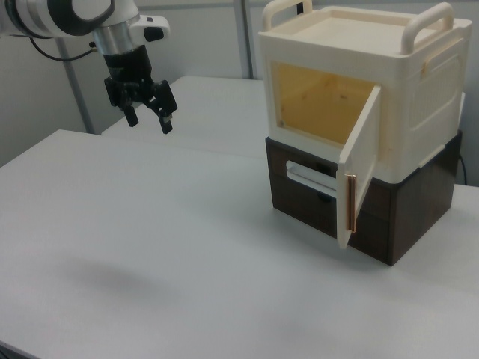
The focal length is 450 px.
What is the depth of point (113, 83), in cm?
87.4
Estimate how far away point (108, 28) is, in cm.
74.2
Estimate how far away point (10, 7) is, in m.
0.679
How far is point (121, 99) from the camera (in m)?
0.868
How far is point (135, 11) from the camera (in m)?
0.764
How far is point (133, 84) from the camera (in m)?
0.833
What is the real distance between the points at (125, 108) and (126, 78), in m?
0.103
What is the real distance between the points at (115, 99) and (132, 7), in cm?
19.7
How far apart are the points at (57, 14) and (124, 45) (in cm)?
13.6
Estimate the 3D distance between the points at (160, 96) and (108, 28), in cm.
14.0
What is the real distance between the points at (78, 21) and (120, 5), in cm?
9.9
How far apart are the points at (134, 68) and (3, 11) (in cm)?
21.2
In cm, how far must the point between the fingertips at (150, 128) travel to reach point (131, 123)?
4.5
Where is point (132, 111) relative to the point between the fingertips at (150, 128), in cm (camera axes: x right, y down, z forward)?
-3.8, -3.4, 1.0
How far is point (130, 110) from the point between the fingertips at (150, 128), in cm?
5.5
